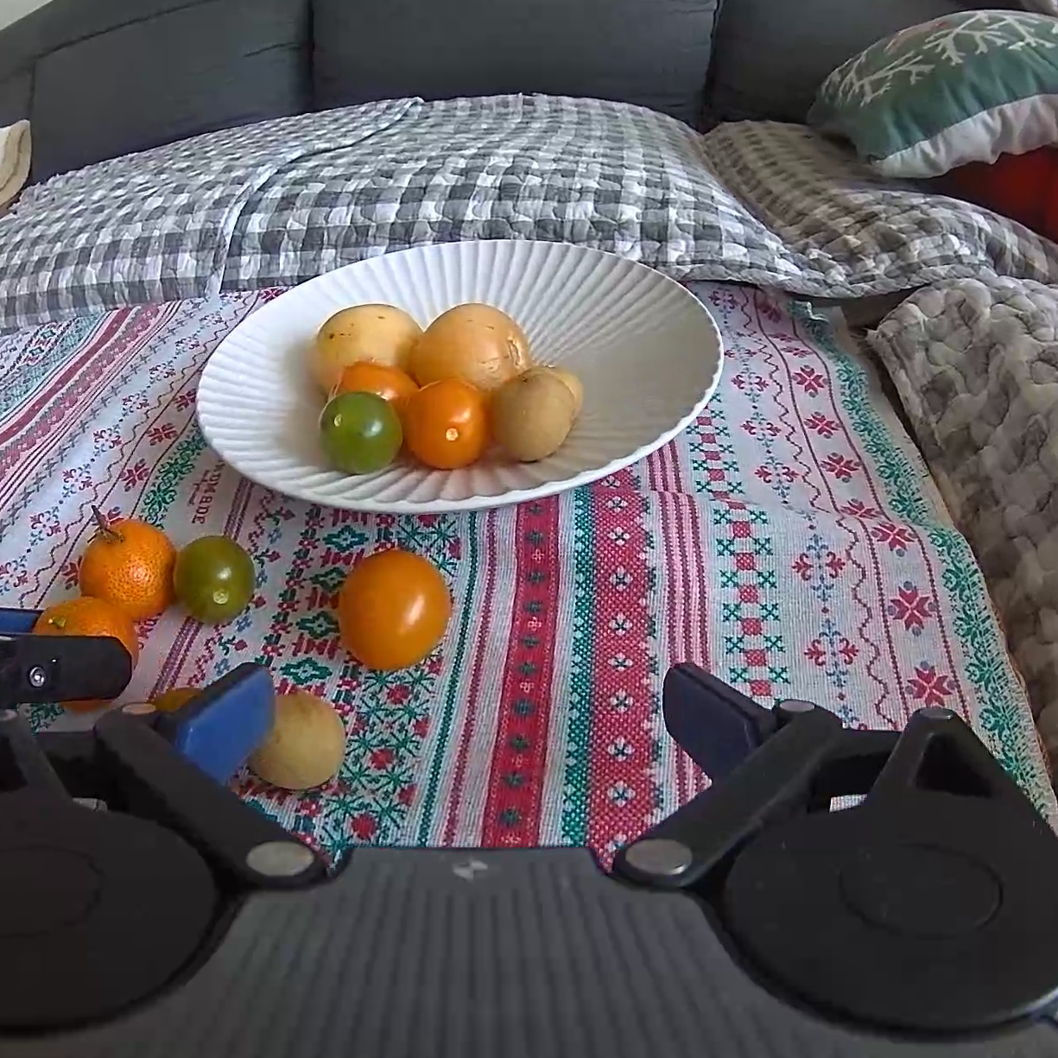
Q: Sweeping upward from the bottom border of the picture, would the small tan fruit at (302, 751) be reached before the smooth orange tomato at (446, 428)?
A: Yes.
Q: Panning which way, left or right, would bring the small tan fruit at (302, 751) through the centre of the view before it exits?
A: Left.
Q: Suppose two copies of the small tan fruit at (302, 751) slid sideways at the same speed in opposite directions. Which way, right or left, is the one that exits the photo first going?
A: Left.
